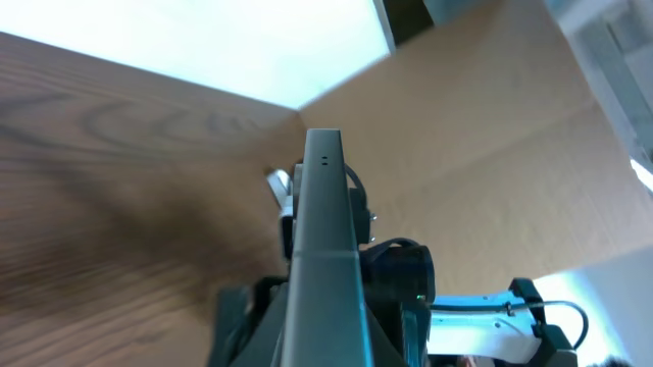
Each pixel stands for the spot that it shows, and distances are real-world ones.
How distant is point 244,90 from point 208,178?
319 mm

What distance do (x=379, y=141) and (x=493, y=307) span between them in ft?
2.444

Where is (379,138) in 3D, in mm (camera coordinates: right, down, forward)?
(157, -144, 1047)

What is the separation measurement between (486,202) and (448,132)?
23.6 centimetres

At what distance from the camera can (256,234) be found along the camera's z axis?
582 millimetres

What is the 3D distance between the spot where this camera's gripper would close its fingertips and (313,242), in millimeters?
18

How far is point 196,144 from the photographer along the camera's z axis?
546mm

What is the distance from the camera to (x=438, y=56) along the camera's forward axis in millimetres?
969

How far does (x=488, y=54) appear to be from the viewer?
93.1 centimetres

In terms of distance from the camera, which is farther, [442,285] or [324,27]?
[442,285]

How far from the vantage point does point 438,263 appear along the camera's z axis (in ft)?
3.372

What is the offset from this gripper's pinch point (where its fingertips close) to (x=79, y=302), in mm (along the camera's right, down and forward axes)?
(-219, 71, 193)

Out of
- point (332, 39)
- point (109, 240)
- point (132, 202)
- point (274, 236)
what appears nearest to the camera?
point (109, 240)

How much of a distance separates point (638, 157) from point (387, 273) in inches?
154.75

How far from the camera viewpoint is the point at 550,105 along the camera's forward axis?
0.906 meters

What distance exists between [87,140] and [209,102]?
0.988ft

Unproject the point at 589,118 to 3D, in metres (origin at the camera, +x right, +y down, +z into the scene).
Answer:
(0.701, -0.176, 0.884)

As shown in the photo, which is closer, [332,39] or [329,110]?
[332,39]

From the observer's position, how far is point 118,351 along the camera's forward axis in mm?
299

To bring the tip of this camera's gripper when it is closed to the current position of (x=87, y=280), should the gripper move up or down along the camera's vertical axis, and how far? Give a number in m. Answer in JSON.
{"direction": "down", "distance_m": 0.056}

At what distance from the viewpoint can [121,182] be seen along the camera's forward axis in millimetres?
383

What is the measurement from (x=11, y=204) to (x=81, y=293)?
0.094m

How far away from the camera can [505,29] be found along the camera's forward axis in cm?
91.4

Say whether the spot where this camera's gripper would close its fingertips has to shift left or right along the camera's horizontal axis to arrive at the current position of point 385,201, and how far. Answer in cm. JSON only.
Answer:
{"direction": "right", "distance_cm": 17.8}

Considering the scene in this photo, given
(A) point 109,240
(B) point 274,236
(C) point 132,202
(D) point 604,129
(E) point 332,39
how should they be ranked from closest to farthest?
(A) point 109,240
(C) point 132,202
(B) point 274,236
(E) point 332,39
(D) point 604,129

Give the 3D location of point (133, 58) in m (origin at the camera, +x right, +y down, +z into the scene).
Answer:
(-0.285, -0.182, 0.477)
